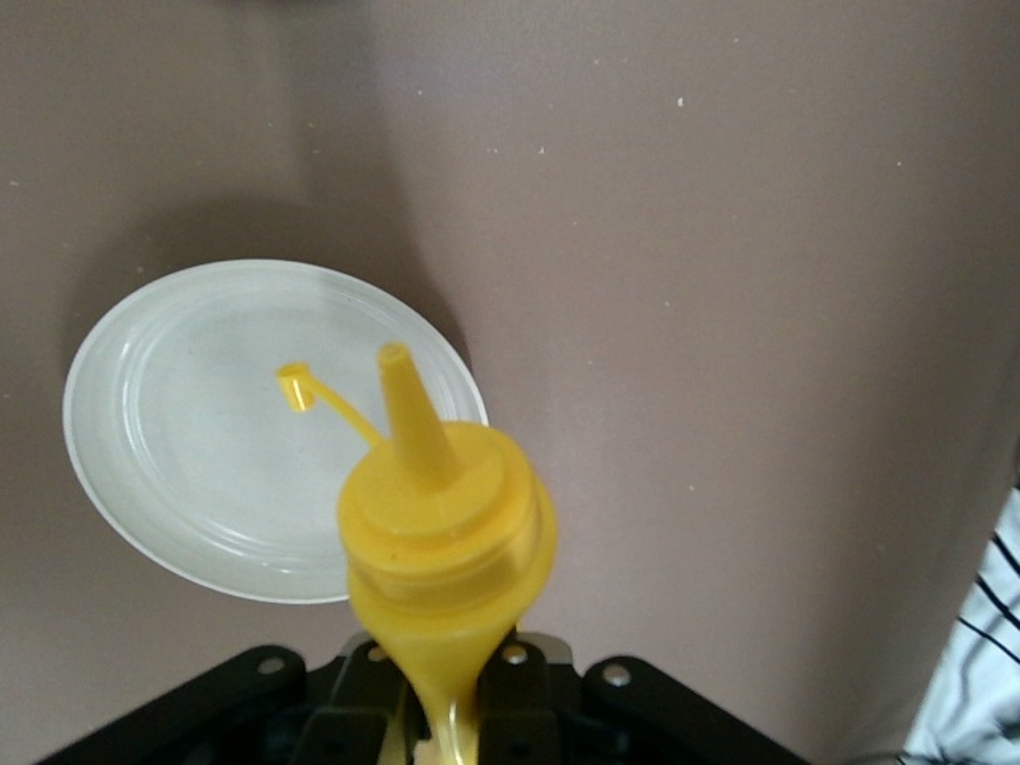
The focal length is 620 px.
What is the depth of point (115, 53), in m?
0.233
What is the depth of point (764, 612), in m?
0.448
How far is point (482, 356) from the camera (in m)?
0.316
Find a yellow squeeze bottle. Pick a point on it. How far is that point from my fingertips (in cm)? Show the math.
Where the fingertips would meet: pixel (473, 609), depth ~ 16.4 cm
Yellow squeeze bottle: pixel (443, 510), depth ~ 11.4 cm
Forward = object depth - fingertip depth = 11.4 - 16.4 = -5.0 cm
Right of the fingertips ~ -0.2 cm
Down from the fingertips ~ -3.7 cm
Straight-line distance = sqrt(forward**2 + right**2 + down**2) = sqrt((-5.0)**2 + (-0.2)**2 + (-3.7)**2) = 6.2 cm
